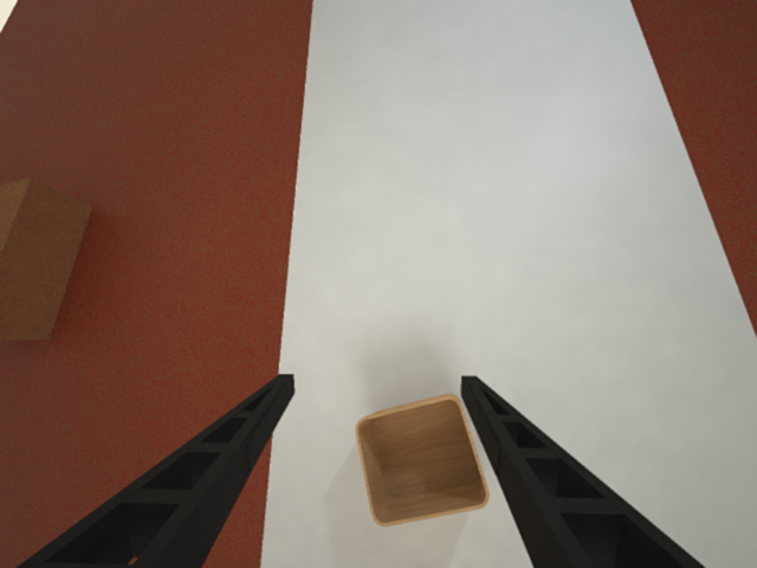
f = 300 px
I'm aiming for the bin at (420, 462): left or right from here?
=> right
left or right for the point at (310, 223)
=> Looks like left.
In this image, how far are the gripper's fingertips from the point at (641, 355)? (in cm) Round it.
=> Looks like 34 cm.
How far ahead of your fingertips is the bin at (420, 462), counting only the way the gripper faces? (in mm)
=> About 185 mm, forward only.
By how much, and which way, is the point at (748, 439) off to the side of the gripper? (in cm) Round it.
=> My estimate is 33 cm right.
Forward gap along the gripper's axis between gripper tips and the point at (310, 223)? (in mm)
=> 361 mm in the pointing direction.
